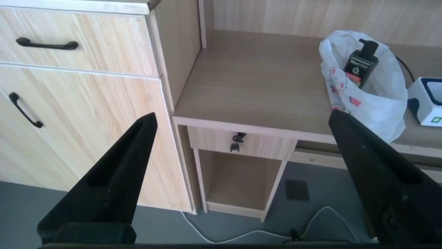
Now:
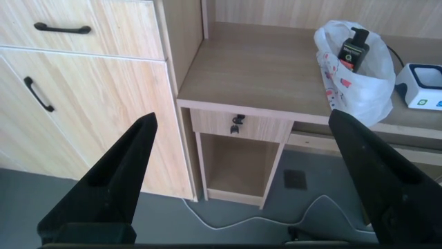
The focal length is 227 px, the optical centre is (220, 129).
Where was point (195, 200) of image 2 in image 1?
[194, 213]
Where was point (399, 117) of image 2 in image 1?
[412, 136]
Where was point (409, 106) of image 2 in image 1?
[422, 123]
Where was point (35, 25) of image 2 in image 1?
[17, 40]
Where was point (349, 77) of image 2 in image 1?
[359, 96]
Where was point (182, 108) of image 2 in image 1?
[179, 126]
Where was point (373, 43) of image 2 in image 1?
[382, 54]
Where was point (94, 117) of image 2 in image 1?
[86, 133]
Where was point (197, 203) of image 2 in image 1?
[196, 216]
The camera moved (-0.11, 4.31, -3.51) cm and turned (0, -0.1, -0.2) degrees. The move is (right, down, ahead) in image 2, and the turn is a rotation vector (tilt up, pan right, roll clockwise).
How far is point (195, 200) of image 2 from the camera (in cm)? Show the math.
Match in image 1: (194, 213)
Lens distortion: small
Without the rotation = (194, 213) rotated by (0, 0.1, 0.2) degrees = (194, 213)
Parallax in y = 213 - 200 = 13 px
Pixels from centre = 213 - 129 = 84 px
Depth = (focal length * move down - pixels from centre * move ahead) / parallax = (227 * 4.31 - 84 * (-3.51)) / 13 = (978.37 - (-294.84)) / 13 = 1273.21 / 13 = 97.9 cm
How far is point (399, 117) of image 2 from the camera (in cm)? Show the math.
Match in image 1: (412, 136)
Lens distortion: small
Without the rotation = (412, 136) rotated by (0, 0.1, 0.2) degrees = (413, 137)
Parallax in y = 137 - 117 = 20 px
Pixels from centre = 137 - 129 = 8 px
Depth = (focal length * move down - pixels from centre * move ahead) / parallax = (227 * 4.31 - 8 * (-3.51)) / 20 = (978.37 - (-28.08)) / 20 = 1006.45 / 20 = 50.3 cm
